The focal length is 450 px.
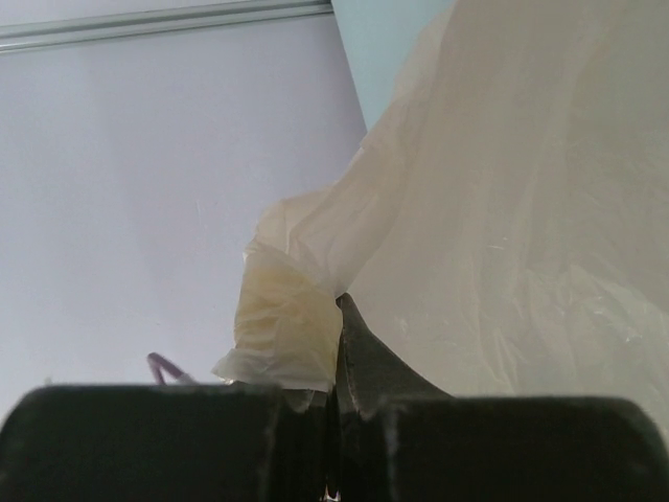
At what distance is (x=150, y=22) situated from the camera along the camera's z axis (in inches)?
30.95

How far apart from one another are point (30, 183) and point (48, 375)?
31.2 centimetres

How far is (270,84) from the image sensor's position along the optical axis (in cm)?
87.1

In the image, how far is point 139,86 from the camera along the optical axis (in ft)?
2.60

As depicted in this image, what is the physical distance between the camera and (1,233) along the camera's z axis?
71.1cm

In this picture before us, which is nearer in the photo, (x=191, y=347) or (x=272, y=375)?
(x=272, y=375)

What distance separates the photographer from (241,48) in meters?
0.86

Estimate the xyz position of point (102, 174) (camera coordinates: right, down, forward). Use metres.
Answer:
(-0.394, -0.131, 0.765)

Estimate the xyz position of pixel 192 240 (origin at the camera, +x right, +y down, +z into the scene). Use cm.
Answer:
(-25.3, -2.0, 80.5)

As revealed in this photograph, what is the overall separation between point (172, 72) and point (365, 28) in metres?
0.35

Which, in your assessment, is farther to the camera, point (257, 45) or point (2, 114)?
point (257, 45)

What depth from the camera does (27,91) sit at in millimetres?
736

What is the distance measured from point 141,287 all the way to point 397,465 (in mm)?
816

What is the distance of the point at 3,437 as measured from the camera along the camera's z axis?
0.03m

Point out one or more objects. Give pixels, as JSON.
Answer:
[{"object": "bag", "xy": [560, 230]}]

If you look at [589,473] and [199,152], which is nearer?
[589,473]

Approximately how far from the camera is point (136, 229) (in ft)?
2.55

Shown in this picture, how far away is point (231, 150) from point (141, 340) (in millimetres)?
373
